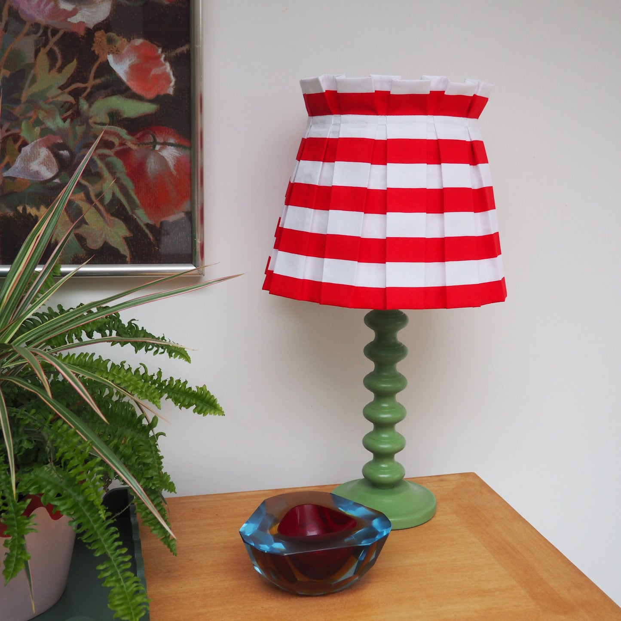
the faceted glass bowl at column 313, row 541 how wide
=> Probably around 140 mm.
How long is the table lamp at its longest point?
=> 452 mm end to end.
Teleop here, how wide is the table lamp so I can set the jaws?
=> My estimate is 223 mm.
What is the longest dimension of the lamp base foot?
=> 117 mm.
